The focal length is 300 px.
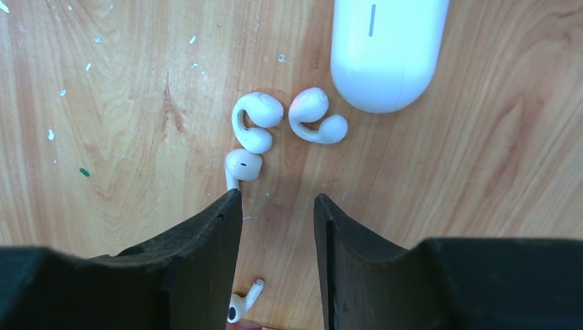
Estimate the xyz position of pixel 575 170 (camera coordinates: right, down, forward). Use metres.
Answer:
(0.135, 0.004, 0.138)

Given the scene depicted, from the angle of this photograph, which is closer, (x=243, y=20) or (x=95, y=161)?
(x=243, y=20)

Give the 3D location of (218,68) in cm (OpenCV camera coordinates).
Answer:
(-3.2, -4.3, 13.5)

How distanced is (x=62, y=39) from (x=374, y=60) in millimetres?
141

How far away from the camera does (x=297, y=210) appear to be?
160 millimetres

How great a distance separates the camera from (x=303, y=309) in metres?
0.189

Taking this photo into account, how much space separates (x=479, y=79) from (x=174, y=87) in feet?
0.451

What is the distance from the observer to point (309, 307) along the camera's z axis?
188 mm

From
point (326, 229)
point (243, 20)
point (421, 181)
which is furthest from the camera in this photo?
point (421, 181)

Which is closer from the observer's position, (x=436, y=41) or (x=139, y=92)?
(x=436, y=41)

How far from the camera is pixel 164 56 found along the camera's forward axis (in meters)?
0.135

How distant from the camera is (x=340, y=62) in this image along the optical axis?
0.111m

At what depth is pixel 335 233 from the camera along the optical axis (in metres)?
0.092

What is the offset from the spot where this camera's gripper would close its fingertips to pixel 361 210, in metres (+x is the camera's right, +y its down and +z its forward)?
(0.045, 0.007, 0.007)

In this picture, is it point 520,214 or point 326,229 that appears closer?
point 326,229

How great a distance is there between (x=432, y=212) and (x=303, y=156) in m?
0.074

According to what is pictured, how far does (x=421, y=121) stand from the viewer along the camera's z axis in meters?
0.136

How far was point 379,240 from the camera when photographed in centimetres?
8.7

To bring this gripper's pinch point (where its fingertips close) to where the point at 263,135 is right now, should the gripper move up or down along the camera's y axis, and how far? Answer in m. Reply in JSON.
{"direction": "up", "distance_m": 0.031}

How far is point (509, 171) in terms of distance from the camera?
0.141 metres

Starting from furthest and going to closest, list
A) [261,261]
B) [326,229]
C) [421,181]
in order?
[261,261], [421,181], [326,229]

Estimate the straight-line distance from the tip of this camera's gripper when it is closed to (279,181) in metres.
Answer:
0.010

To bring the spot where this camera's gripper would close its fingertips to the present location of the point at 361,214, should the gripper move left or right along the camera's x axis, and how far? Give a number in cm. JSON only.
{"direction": "right", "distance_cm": 4.5}

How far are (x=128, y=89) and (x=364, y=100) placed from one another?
0.365 feet

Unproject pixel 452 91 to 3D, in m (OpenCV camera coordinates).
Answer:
(0.072, -0.032, 0.129)

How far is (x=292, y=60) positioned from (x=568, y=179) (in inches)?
5.61

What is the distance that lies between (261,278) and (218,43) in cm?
13.5
